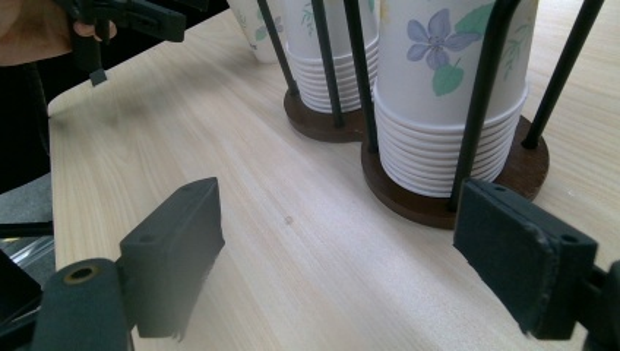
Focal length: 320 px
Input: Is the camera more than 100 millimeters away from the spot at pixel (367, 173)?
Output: Yes.
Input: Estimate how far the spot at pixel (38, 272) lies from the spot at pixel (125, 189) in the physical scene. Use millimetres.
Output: 1162 millimeters.
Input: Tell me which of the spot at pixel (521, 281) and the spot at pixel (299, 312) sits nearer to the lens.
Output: The spot at pixel (521, 281).
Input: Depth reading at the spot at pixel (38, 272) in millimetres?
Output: 1077 millimeters.
